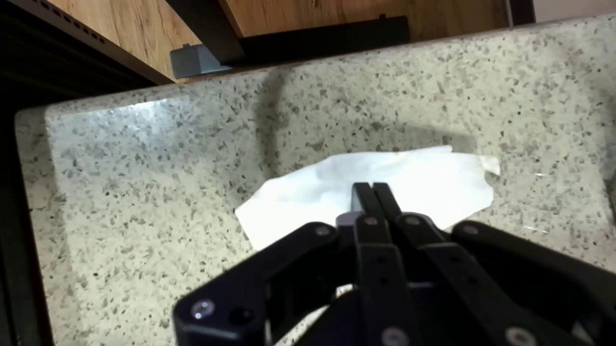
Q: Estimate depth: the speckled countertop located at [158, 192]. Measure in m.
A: 0.219 m
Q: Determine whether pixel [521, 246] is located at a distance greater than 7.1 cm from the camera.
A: Yep
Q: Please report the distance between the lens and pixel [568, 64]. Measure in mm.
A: 222 mm
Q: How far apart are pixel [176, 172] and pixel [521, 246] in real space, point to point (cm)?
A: 18.6 cm
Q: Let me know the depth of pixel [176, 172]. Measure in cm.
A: 21.9 cm
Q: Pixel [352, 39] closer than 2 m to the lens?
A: Yep
